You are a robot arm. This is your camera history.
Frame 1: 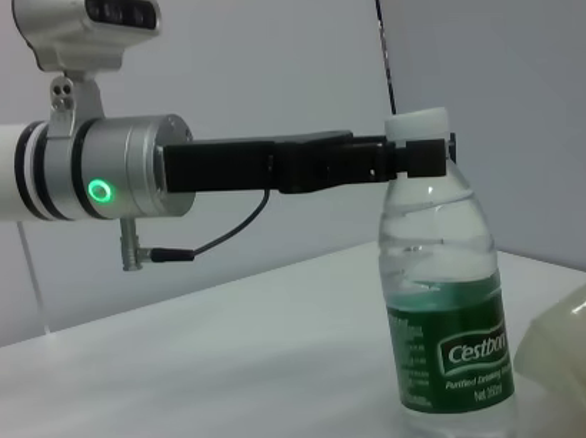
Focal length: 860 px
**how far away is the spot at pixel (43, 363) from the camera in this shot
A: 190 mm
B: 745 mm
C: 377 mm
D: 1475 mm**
B

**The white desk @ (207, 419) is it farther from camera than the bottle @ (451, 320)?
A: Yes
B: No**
A

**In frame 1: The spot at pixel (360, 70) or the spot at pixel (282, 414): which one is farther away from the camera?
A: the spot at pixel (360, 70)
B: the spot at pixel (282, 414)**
A

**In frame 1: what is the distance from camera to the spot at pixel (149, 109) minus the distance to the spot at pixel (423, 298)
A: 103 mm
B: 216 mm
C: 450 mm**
C

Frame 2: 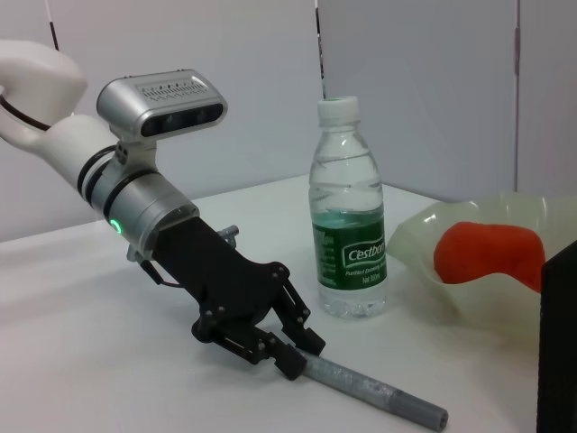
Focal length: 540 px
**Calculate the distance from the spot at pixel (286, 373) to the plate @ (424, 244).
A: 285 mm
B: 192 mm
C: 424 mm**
B

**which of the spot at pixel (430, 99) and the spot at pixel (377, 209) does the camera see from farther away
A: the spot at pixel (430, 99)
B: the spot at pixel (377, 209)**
A

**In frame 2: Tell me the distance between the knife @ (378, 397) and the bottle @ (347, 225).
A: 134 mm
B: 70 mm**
A

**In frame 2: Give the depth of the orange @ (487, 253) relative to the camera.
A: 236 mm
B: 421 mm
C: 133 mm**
B

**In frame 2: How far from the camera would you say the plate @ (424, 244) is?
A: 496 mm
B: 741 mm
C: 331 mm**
A

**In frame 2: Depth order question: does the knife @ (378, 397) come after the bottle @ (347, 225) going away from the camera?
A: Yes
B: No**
B

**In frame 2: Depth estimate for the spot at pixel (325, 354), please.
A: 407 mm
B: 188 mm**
A

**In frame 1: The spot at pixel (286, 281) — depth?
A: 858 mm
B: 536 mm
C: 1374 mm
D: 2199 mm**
A

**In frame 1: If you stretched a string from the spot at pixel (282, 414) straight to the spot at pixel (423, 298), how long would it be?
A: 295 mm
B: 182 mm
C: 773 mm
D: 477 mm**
B

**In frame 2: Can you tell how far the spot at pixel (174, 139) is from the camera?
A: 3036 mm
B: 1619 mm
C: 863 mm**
C

